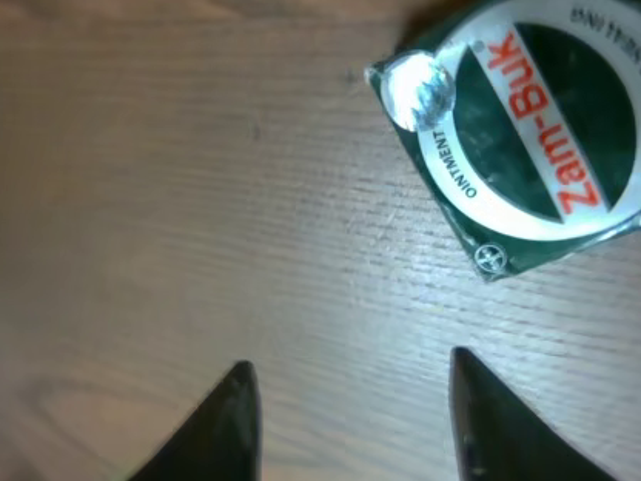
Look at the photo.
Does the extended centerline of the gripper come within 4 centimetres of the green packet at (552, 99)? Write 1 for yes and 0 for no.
0
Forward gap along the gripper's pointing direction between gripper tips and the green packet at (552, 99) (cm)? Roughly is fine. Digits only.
3
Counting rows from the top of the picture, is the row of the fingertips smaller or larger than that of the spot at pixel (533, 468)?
smaller
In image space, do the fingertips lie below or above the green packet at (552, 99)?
below
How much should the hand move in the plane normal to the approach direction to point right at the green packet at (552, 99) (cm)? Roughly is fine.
4 to the right, 5 up
